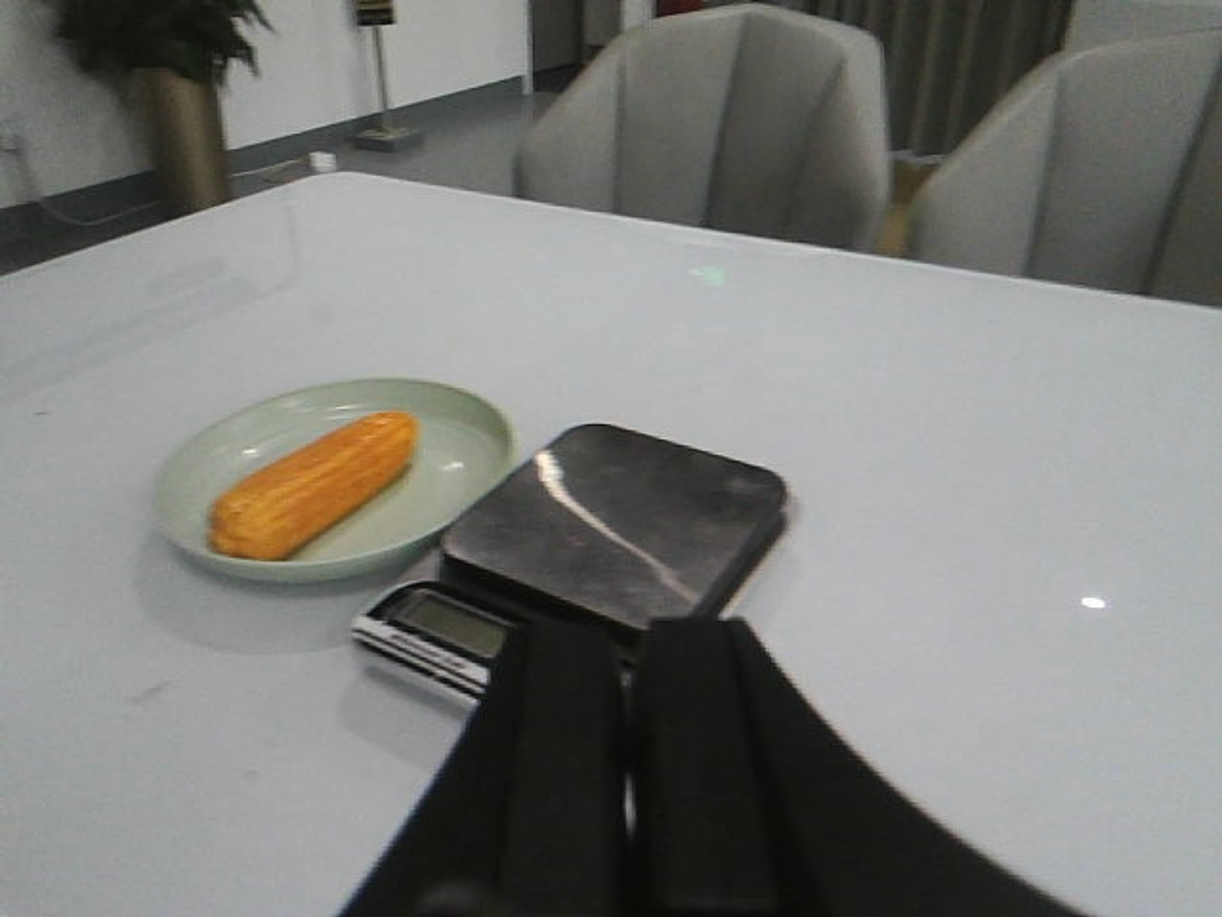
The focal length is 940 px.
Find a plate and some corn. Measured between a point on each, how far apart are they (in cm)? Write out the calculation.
Plate: at (464, 447), depth ≈ 57.8 cm
Corn: at (294, 497), depth ≈ 48.6 cm
Gap across the image ≈ 7.7 cm
Depth gap = 57.8 - 48.6 = 9.2 cm
Total distance = sqrt(gap across the image^2 + depth gap^2) = sqrt(7.7^2 + 9.2^2) = 12.0 cm
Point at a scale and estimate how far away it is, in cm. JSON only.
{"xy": [621, 530], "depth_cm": 45.3}
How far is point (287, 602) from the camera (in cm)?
47.5
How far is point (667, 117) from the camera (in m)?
1.24
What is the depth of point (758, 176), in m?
1.20
